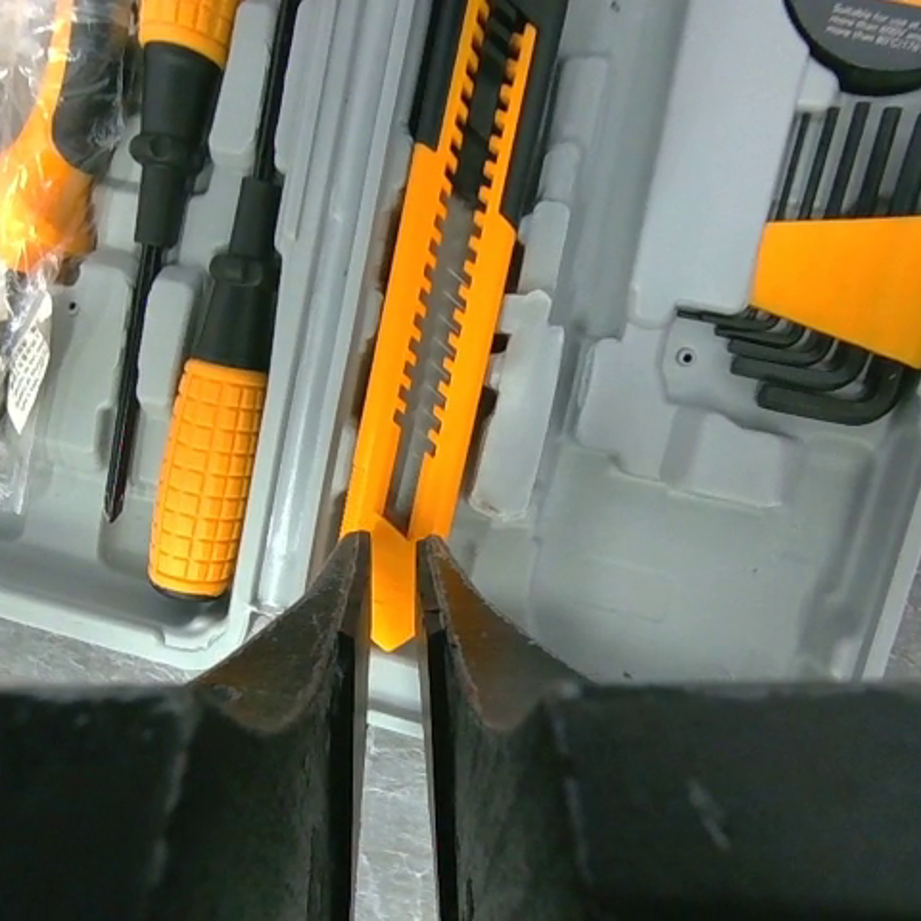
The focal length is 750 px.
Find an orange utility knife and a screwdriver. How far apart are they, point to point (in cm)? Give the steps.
Orange utility knife: at (492, 48), depth: about 14.8 cm
Screwdriver: at (185, 37), depth: about 15.9 cm
Gap in the image plane: about 6.5 cm
Depth gap = 15.9 - 14.8 = 1.1 cm
Distance = sqrt(gap in the image plane^2 + depth gap^2) = sqrt(6.5^2 + 1.1^2) = 6.6 cm
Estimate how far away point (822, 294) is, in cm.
14.7
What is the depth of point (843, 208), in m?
0.15
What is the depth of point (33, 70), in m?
0.16
